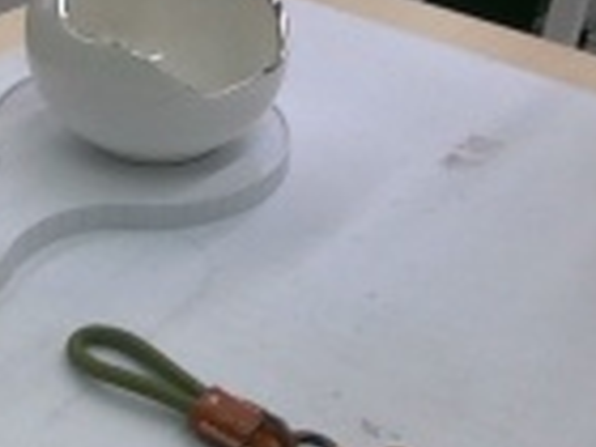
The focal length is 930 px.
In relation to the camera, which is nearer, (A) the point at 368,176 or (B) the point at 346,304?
(B) the point at 346,304

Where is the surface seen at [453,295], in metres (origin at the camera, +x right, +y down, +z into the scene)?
(0.072, 0.034, 0.444)

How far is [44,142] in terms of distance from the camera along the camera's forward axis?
1.596 ft

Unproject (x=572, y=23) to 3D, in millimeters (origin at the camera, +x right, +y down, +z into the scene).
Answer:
(642, -472, 2191)

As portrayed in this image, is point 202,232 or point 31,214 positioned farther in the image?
point 202,232

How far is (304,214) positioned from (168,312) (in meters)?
0.107

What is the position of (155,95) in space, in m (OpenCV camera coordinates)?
(-0.067, -0.060, 0.427)

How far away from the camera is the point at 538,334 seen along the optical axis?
0.430 meters

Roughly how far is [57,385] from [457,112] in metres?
0.341

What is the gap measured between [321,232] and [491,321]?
0.315 feet

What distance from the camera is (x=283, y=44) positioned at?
48.0cm

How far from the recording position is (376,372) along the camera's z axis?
395 millimetres

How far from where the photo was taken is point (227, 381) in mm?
379

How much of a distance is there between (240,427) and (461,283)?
0.511 ft

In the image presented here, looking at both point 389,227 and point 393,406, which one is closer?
point 393,406

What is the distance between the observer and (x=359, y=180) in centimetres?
52.0

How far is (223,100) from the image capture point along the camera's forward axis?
44.1 cm

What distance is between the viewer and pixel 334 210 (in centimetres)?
49.2

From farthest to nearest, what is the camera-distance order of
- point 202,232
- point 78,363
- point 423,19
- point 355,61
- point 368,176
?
point 423,19, point 355,61, point 368,176, point 202,232, point 78,363

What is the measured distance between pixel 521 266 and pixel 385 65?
22.7 centimetres

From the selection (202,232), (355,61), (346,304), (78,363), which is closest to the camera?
(78,363)

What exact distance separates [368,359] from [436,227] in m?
0.113

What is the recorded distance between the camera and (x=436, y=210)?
19.89 inches
